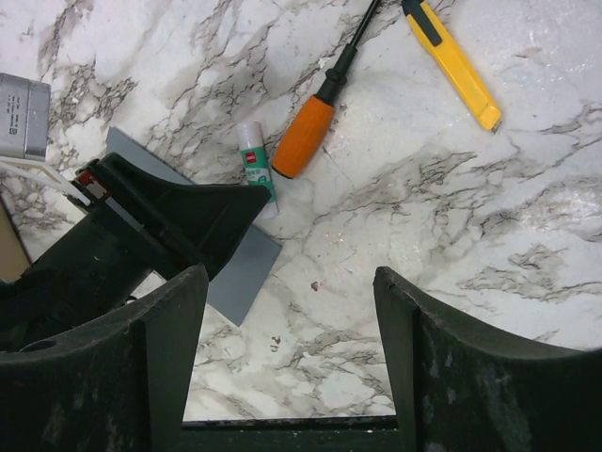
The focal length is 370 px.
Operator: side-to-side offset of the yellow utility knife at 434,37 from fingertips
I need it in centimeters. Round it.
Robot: 9cm right, approximately.
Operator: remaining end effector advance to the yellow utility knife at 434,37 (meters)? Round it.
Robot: It's 0.17m.
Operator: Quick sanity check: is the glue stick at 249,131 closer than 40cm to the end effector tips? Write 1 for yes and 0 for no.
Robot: 1
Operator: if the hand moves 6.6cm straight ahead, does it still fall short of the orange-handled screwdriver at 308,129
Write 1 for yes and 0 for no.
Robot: 1
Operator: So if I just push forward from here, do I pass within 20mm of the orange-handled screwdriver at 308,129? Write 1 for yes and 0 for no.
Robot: 0
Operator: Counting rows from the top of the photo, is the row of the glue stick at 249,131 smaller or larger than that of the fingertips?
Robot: The row number is smaller for the glue stick at 249,131.
